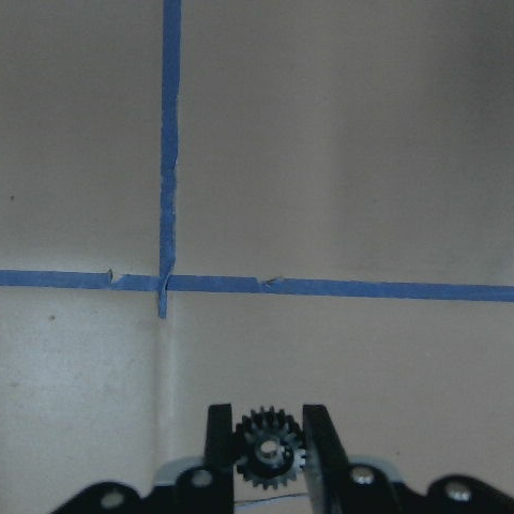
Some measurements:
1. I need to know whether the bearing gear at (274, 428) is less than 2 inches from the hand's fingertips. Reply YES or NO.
YES
